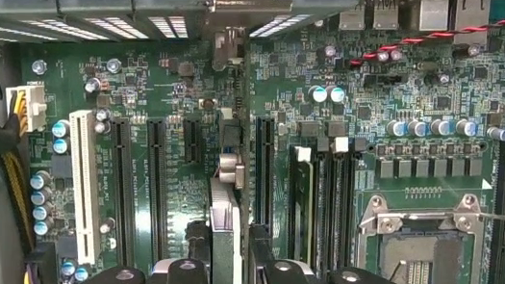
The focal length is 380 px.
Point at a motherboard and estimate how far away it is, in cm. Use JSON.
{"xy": [369, 158], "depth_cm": 21.9}
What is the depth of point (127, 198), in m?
0.218
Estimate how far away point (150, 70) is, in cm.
21.2
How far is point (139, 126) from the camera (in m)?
0.215
